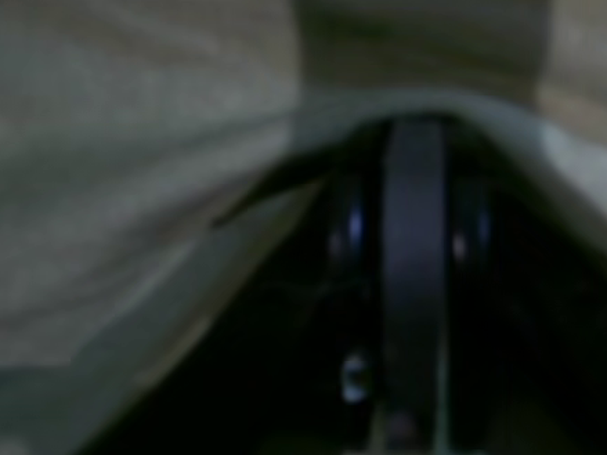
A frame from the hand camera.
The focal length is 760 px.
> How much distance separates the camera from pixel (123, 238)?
12.8 centimeters
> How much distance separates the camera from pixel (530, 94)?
10.0 centimeters
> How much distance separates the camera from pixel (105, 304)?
13.4 centimeters
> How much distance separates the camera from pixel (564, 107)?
9.9 centimeters
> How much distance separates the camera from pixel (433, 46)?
10.3 centimeters
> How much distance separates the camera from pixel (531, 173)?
10.0 centimeters
